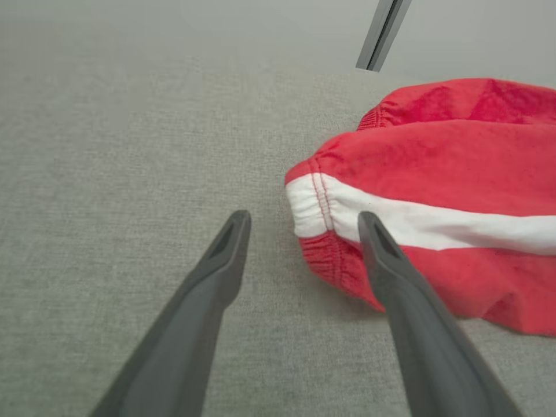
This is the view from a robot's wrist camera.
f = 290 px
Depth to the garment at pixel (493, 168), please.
Approximately 169 millimetres
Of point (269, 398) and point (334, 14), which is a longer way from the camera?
Point (334, 14)
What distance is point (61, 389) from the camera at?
Approximately 120 millimetres
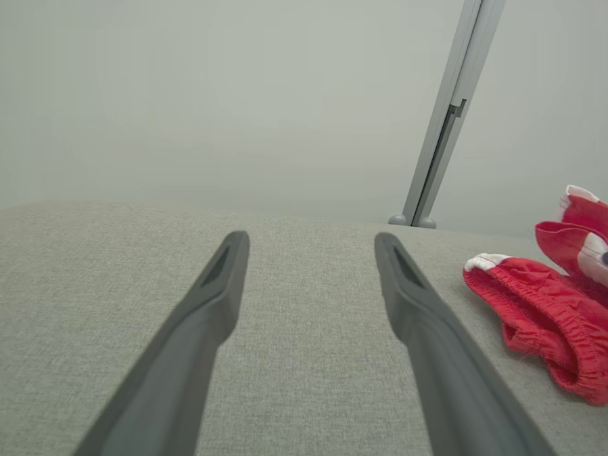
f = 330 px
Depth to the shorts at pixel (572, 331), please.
Approximately 220 millimetres
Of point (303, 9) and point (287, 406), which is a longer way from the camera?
Point (303, 9)
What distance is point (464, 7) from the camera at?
Approximately 543 millimetres
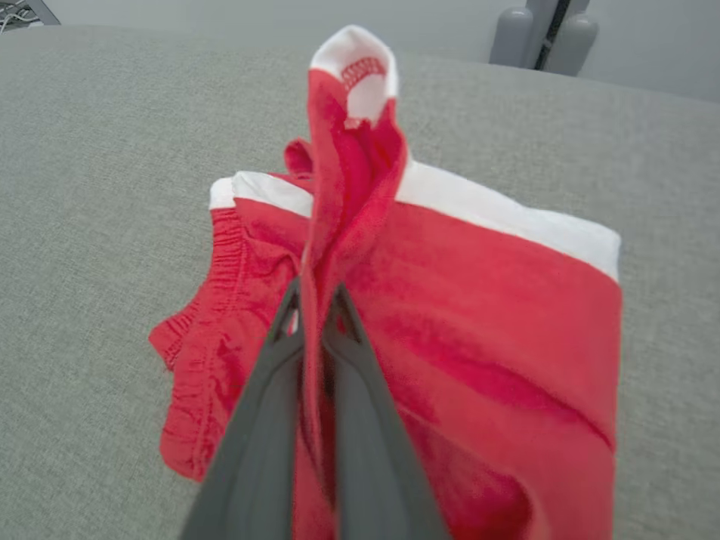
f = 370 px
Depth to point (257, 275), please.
Approximately 139 millimetres
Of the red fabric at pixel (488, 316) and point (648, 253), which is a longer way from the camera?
Point (648, 253)
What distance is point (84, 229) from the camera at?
Approximately 205 millimetres
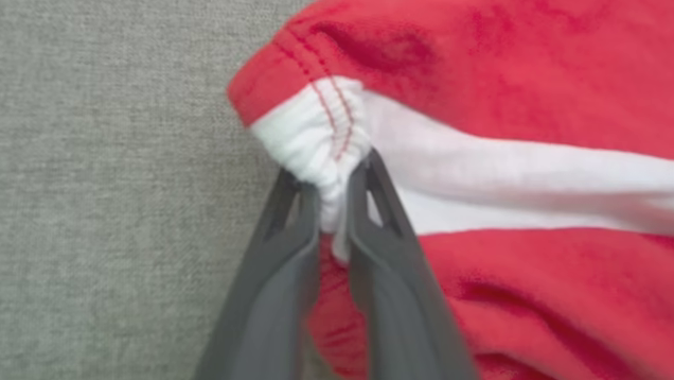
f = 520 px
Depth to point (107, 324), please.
Approximately 114 millimetres
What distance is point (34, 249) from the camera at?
Approximately 117 millimetres
